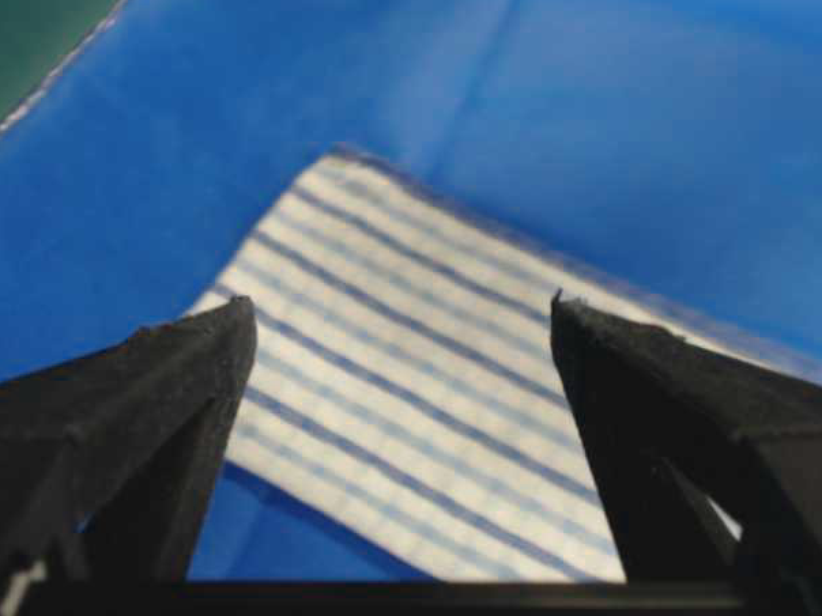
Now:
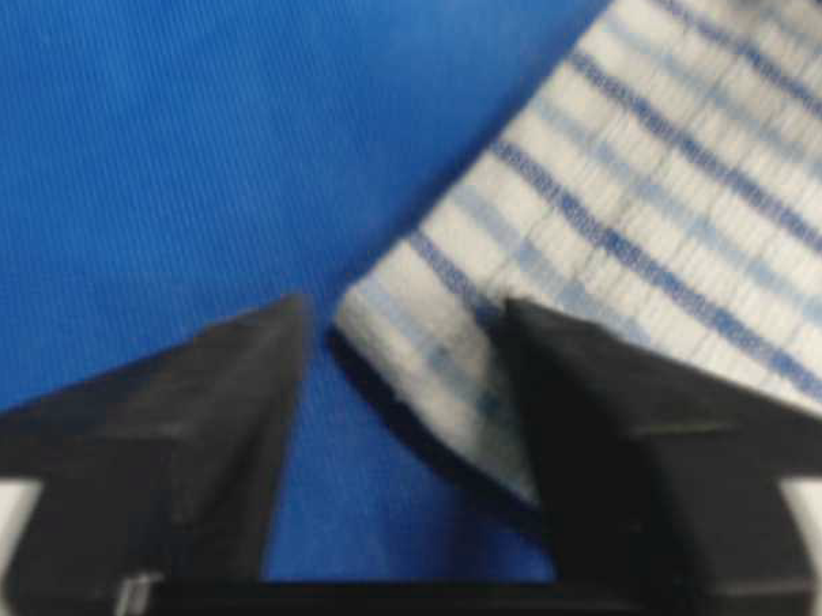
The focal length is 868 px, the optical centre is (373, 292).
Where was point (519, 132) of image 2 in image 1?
[231, 276]
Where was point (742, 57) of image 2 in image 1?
[354, 224]
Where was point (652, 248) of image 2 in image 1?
[305, 326]
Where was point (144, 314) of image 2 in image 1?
hidden
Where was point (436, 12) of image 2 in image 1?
[187, 220]
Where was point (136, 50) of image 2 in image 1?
[19, 258]
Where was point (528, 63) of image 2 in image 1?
[239, 240]
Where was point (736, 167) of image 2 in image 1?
[351, 280]
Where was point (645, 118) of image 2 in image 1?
[300, 261]
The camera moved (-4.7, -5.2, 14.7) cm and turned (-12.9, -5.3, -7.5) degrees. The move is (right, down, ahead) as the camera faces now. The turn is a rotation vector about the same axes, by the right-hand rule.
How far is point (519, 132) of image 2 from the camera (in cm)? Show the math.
Same point in image 1: (231, 276)
Lens distortion: small
Corrected for the turn = (231, 276) rotated by (12.9, 5.3, 7.5) degrees = (326, 64)
Shift in x = 326 − 519 = -193 px
Pixels from centre = 326 − 373 = -47 px
Depth = (focal length × move right − pixels from centre × move ahead) ÷ shift = (868 × (-4.7) − (-47) × 14.7) ÷ (-193) = (-4079.6 − (-690.9)) ÷ (-193) = -3388.7 ÷ (-193) = 17.6 cm
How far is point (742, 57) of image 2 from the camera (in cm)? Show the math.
Same point in image 1: (354, 224)
Lens distortion: small
Corrected for the turn = (354, 224) rotated by (12.9, 5.3, 7.5) degrees = (458, 24)
Shift in x = 458 − 742 = -284 px
Pixels from centre = 458 − 373 = 85 px
Depth = (focal length × move right − pixels from centre × move ahead) ÷ shift = (868 × (-4.7) − 85 × 14.7) ÷ (-284) = (-4079.6 − 1249.5) ÷ (-284) = -5329.1 ÷ (-284) = 18.8 cm
